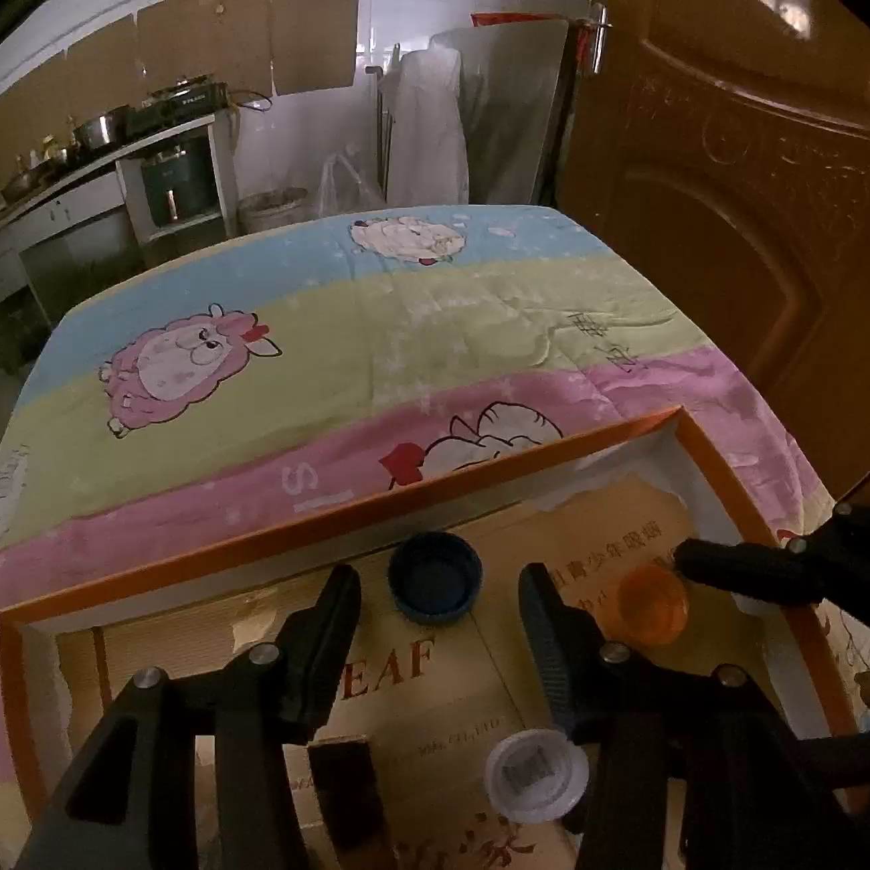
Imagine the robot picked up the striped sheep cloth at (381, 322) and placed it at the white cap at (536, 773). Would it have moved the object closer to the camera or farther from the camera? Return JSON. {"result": "closer"}
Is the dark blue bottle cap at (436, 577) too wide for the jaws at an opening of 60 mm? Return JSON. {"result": false}
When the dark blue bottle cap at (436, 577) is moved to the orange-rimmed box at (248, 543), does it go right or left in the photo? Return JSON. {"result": "left"}
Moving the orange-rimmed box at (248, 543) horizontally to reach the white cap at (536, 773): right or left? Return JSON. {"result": "right"}
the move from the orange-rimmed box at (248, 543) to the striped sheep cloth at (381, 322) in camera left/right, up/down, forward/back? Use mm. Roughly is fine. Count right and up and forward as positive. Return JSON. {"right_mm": 23, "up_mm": 106, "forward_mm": 112}
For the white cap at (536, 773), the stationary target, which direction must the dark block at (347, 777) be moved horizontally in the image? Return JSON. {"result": "right"}
